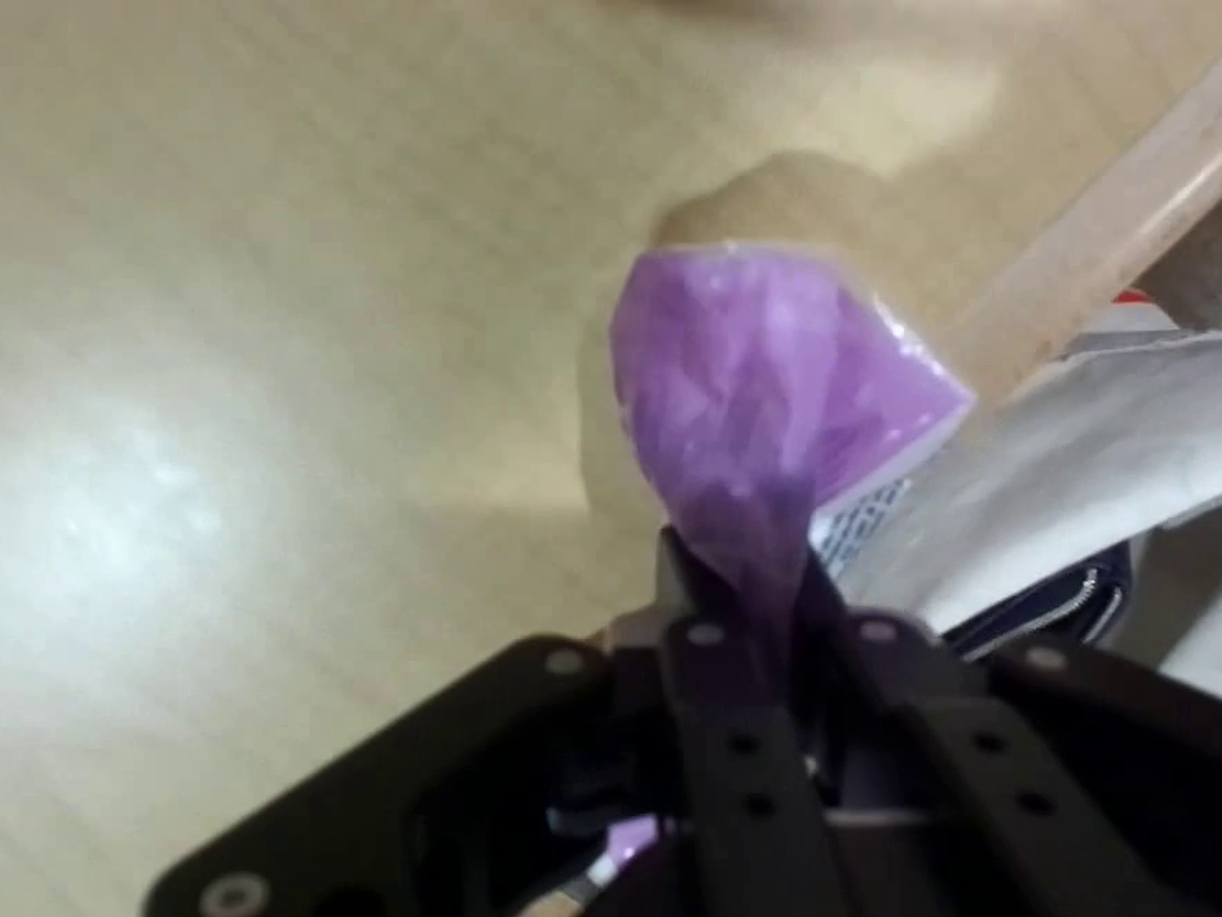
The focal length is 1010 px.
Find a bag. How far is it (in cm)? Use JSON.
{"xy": [1171, 419], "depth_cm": 28.4}
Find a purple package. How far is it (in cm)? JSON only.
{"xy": [738, 364], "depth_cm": 14.4}
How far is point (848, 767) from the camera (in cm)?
12.9
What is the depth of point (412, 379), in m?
0.180
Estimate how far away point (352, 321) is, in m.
0.176
